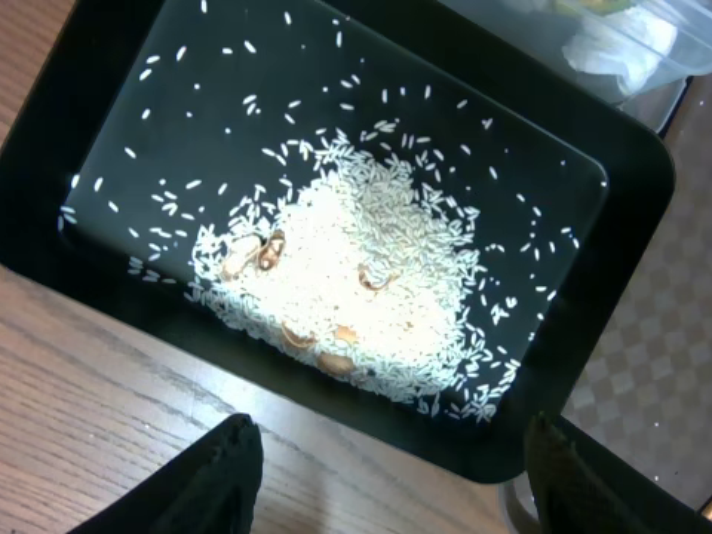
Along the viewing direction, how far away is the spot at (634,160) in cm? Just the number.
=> 23.3
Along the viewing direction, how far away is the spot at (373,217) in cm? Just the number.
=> 24.9
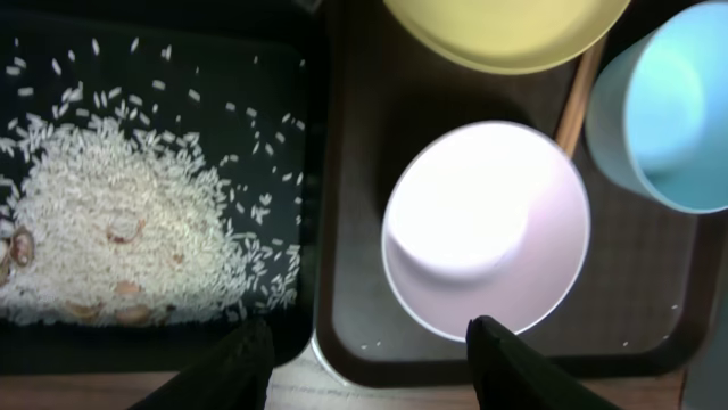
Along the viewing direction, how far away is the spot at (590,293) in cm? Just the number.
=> 26.7
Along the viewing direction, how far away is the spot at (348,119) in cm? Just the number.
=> 22.3
